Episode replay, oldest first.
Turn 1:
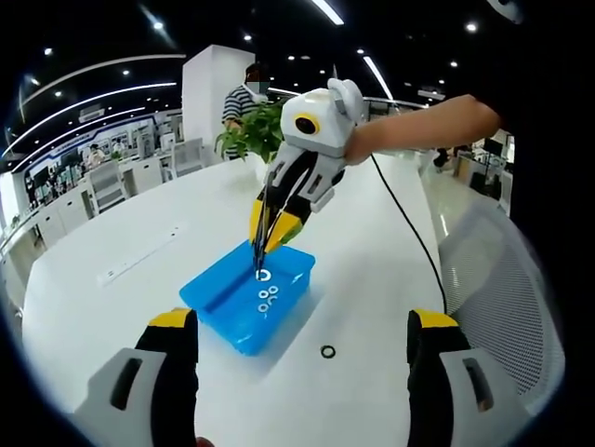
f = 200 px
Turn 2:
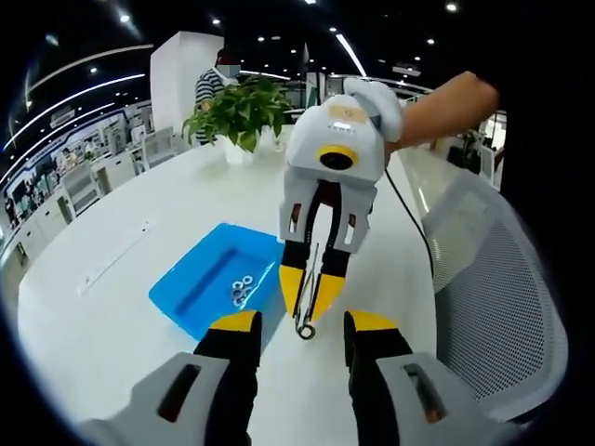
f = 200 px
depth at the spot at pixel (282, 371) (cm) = 16
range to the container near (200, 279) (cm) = 25
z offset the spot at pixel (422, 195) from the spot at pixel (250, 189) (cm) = 182
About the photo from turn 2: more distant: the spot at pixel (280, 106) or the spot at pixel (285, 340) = spot at pixel (280, 106)
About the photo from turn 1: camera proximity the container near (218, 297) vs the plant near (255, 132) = container
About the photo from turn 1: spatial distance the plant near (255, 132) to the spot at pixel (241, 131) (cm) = 6
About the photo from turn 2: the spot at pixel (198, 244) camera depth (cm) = 25
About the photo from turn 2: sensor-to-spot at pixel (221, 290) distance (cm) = 25
